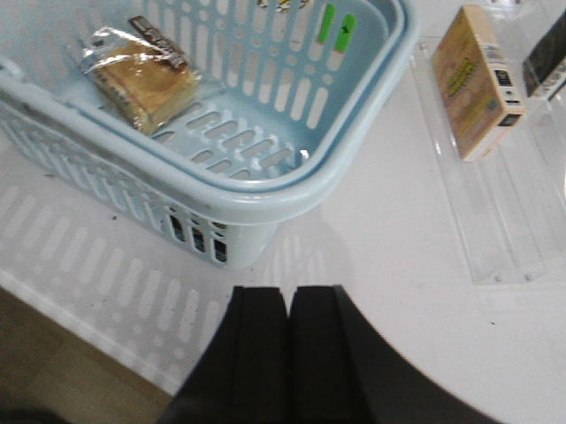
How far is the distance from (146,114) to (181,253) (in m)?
0.131

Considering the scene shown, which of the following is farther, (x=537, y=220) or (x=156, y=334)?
(x=537, y=220)

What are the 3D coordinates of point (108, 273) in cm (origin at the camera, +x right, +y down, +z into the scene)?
(-14.5, 6.1, 37.1)

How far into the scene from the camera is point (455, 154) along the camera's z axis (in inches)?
19.29

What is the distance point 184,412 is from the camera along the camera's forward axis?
69mm

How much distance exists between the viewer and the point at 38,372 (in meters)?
0.992

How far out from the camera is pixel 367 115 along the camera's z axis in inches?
9.84

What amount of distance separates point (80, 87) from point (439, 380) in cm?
44.0

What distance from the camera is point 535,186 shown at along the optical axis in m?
0.486

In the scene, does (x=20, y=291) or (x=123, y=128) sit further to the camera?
(x=20, y=291)

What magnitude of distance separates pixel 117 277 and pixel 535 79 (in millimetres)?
432

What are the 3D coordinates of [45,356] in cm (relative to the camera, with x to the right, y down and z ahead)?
(-53.9, 35.6, 101.0)

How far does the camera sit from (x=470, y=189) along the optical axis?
18.52 inches

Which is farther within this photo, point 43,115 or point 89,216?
point 89,216

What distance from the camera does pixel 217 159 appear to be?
43.4 cm

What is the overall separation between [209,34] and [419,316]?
1.070 feet

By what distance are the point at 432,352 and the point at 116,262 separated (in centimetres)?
28.2

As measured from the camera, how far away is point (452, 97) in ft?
1.618

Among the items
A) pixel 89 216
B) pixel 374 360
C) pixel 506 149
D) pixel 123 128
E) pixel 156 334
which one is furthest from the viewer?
pixel 506 149

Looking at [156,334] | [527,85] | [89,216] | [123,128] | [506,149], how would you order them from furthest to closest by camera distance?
[506,149] → [527,85] → [89,216] → [156,334] → [123,128]

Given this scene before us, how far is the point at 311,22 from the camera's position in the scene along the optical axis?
1.160 feet

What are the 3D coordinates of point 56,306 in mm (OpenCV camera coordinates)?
(-179, 84, 352)

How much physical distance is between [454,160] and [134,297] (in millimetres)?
359
